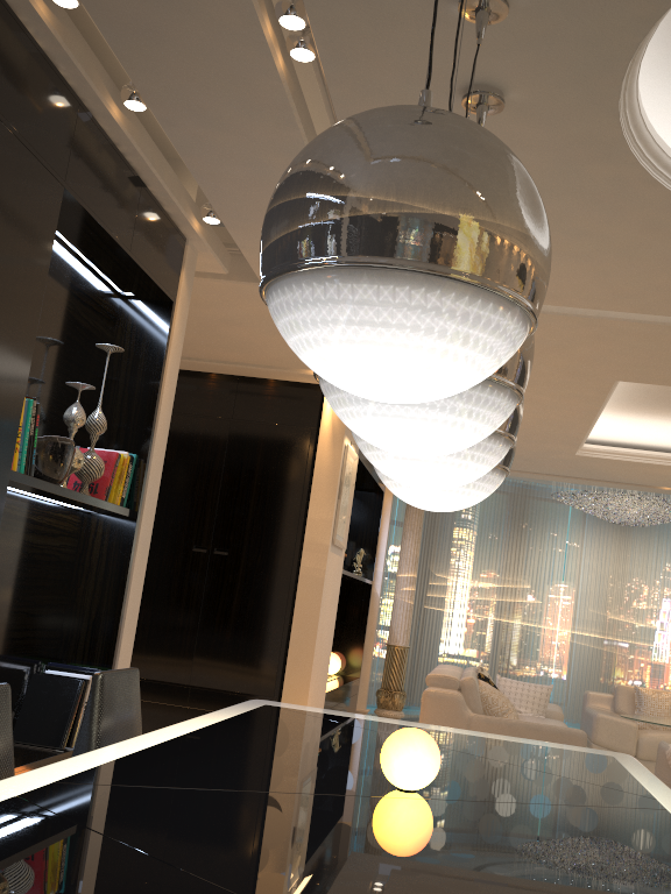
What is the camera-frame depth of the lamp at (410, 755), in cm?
214.1
